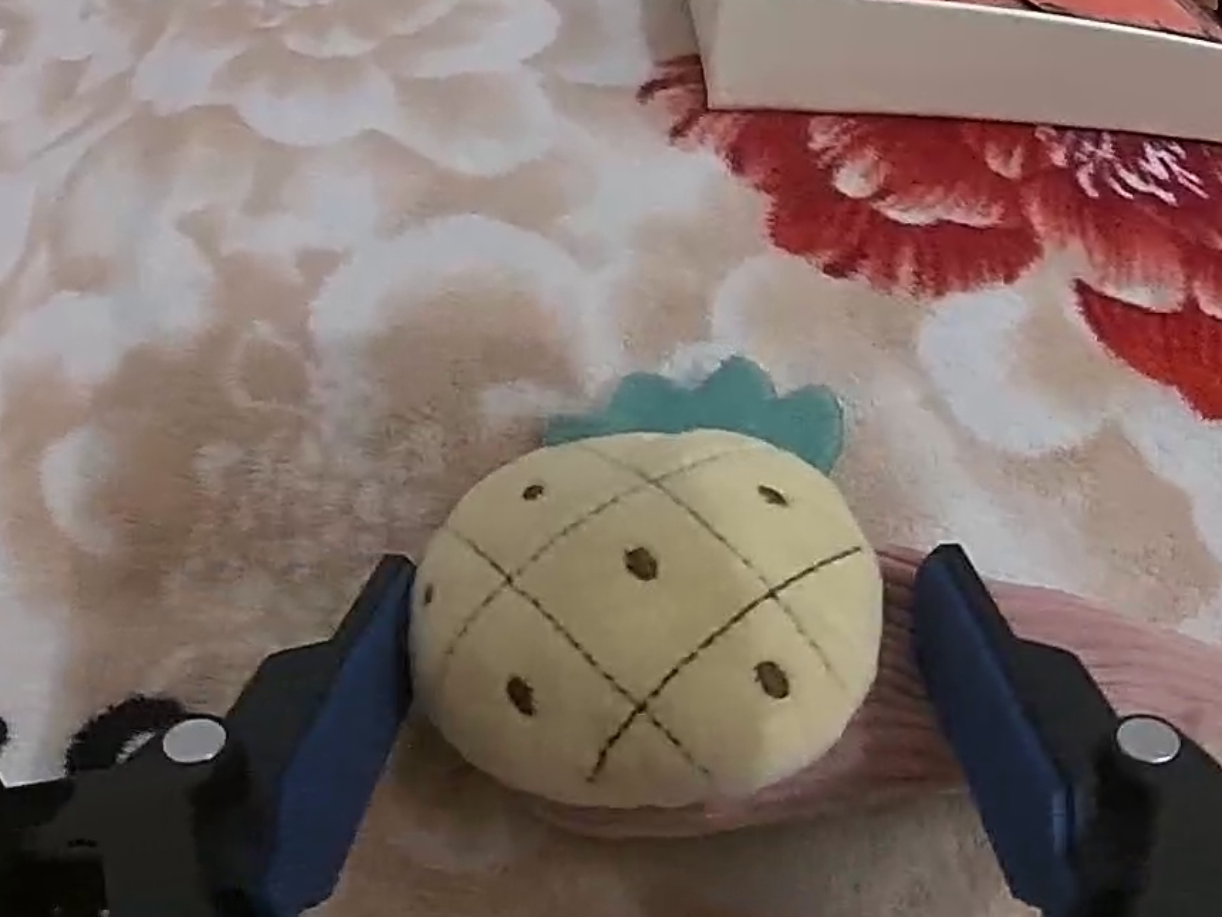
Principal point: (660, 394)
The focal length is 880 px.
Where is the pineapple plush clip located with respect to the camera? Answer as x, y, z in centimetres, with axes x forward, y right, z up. 9.5, -0.2, -3.0
